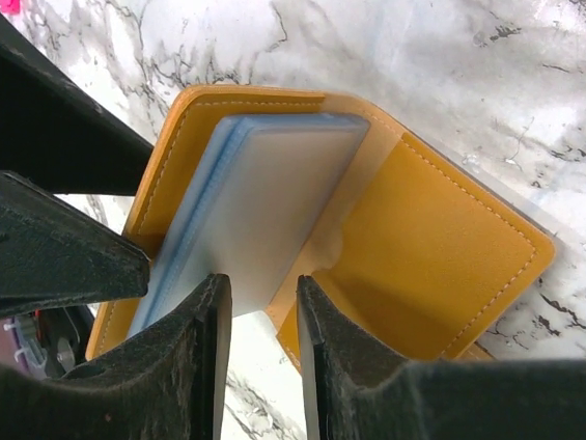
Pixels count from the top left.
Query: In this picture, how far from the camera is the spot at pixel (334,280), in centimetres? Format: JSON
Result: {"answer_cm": 17}
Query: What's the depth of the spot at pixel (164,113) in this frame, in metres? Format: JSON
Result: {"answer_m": 0.24}
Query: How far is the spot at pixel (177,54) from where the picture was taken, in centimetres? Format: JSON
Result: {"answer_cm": 23}
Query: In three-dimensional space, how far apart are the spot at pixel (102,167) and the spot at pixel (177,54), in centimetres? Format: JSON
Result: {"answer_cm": 10}
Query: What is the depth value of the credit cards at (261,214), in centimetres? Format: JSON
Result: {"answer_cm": 15}
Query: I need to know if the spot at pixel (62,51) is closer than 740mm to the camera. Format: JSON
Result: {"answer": true}
